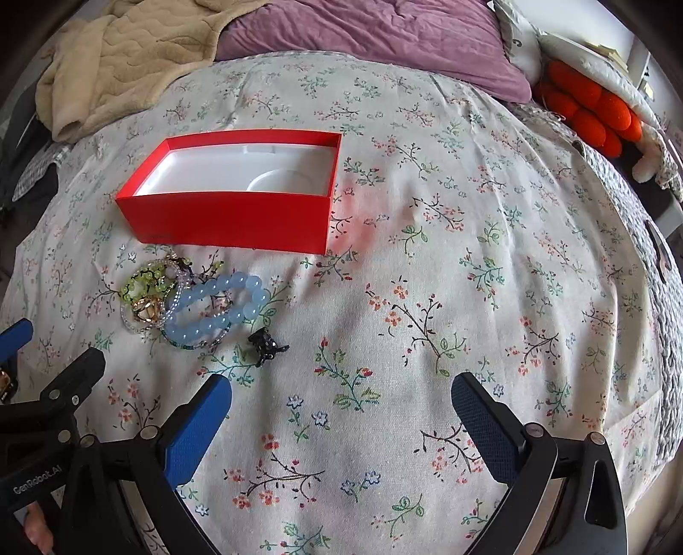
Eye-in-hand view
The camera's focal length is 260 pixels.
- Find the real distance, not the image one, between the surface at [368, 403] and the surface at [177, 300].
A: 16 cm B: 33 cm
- A
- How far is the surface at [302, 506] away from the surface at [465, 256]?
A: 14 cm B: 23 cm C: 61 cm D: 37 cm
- B
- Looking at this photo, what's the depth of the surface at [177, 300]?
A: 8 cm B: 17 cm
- B
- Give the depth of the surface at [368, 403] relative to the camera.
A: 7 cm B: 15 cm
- B
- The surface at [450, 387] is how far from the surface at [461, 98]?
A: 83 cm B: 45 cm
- B
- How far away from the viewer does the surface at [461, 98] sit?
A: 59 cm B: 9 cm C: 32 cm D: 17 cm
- C
